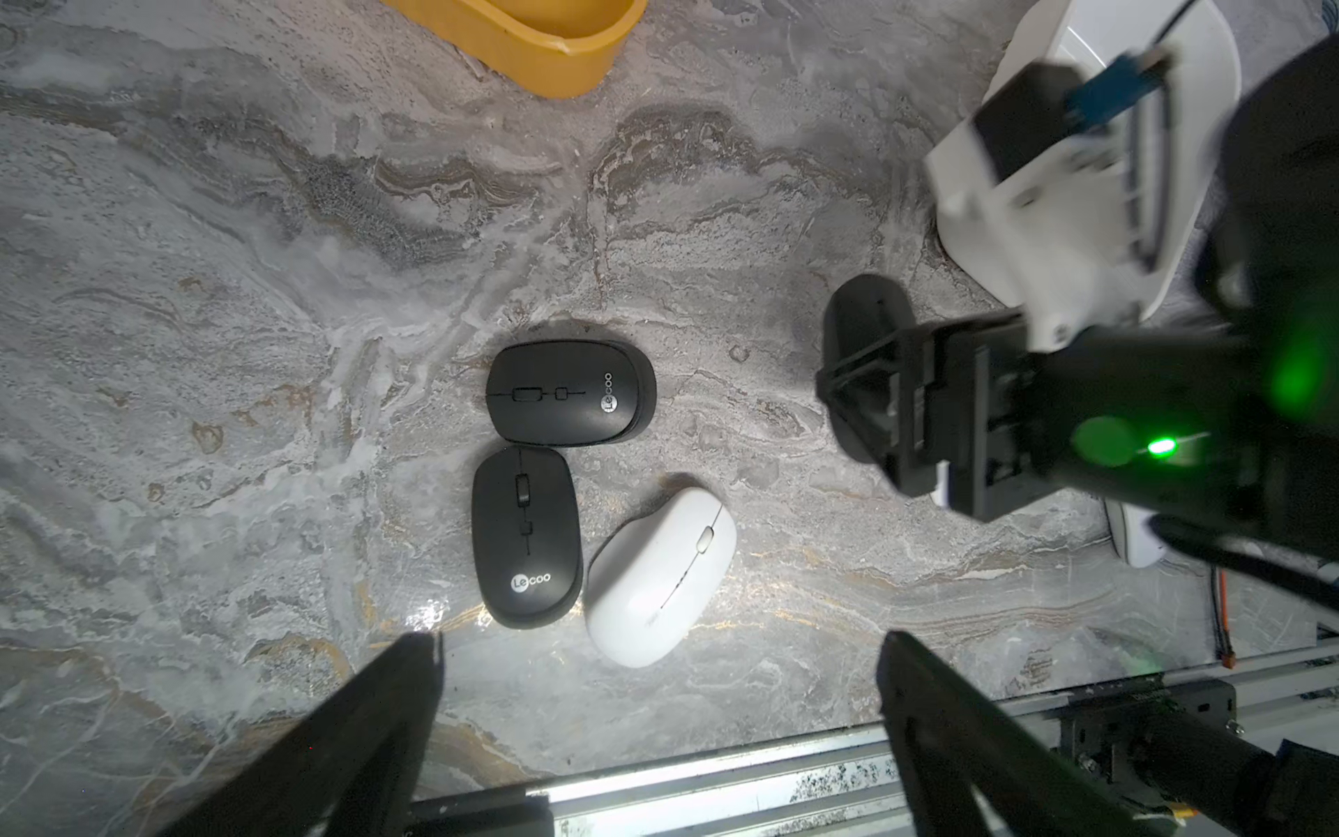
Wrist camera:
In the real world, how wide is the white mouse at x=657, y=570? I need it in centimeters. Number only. 6.7
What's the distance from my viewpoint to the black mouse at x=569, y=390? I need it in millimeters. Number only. 260
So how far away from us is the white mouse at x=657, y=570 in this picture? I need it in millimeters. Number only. 270
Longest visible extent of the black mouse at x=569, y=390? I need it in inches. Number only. 3.8
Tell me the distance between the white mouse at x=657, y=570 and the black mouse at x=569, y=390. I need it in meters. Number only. 0.109
